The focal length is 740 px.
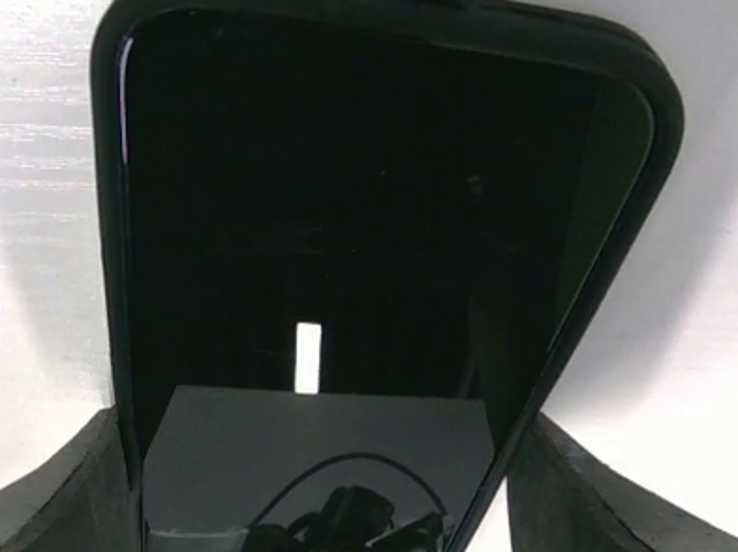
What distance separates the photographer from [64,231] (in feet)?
0.396

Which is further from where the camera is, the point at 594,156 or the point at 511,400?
the point at 511,400

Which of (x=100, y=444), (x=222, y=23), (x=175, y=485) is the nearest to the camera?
(x=222, y=23)

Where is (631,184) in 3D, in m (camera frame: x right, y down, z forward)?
(0.035, -0.012, 0.102)

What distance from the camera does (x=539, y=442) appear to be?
0.122 m

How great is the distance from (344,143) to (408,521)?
87 millimetres

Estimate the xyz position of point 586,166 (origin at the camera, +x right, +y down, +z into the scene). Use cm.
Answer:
(2.9, -1.4, 10.0)

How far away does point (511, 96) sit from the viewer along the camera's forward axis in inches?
3.72

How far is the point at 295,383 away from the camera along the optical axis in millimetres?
126

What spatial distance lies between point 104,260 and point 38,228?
17 mm

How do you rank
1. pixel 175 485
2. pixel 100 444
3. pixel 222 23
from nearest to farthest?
pixel 222 23, pixel 100 444, pixel 175 485

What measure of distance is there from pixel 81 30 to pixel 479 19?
53mm

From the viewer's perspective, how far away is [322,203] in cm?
10.3

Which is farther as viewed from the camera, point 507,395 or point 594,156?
point 507,395

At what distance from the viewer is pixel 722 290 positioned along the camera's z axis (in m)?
0.125

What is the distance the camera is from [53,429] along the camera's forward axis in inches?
6.02

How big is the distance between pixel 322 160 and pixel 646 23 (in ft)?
0.147

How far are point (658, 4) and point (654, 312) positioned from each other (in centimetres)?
5.3

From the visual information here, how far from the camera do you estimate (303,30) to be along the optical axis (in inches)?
3.54

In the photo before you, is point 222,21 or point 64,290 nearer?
point 222,21

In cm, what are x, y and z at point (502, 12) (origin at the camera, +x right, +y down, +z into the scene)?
(1.6, -3.2, 9.2)

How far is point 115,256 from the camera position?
11.0cm

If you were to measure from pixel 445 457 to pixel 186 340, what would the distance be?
2.10 inches
